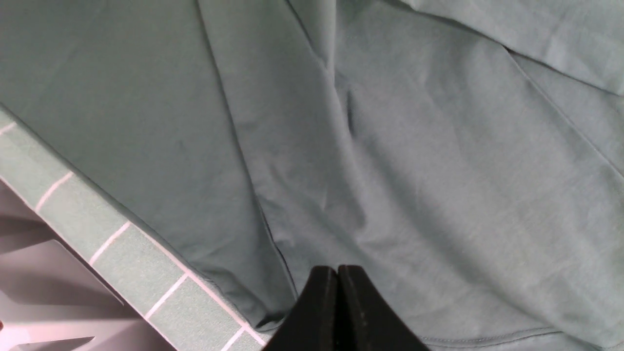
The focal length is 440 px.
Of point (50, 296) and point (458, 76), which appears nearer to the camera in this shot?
point (458, 76)

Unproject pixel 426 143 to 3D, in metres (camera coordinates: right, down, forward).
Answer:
(0.060, -0.023, 0.254)

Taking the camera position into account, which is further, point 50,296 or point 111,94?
point 50,296

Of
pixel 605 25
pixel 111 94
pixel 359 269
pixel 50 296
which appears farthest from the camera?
pixel 50 296

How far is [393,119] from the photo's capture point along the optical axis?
25.5 cm

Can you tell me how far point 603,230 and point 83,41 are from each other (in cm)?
32.3

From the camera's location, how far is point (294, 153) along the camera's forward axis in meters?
0.261

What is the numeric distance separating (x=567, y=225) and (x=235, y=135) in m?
0.198

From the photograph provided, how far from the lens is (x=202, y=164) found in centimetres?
26.8

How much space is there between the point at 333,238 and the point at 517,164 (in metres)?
0.113

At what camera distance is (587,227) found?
0.817 ft

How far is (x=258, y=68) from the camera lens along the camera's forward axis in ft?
0.852

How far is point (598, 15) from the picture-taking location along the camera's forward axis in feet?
0.786

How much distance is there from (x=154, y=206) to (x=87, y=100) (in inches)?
3.03

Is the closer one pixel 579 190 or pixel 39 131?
pixel 579 190

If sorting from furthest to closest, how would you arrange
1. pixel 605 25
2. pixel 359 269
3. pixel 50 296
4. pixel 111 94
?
pixel 50 296 → pixel 111 94 → pixel 605 25 → pixel 359 269

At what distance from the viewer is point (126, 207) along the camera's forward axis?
276mm

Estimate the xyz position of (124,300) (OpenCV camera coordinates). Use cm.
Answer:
(-13.6, 8.1, 30.7)

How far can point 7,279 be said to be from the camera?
0.325 meters

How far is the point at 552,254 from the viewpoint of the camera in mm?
252

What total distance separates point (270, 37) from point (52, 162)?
6.21 inches

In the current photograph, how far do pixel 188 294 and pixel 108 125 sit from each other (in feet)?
0.378

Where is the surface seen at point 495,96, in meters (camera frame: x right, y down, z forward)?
(0.097, -0.049, 0.248)
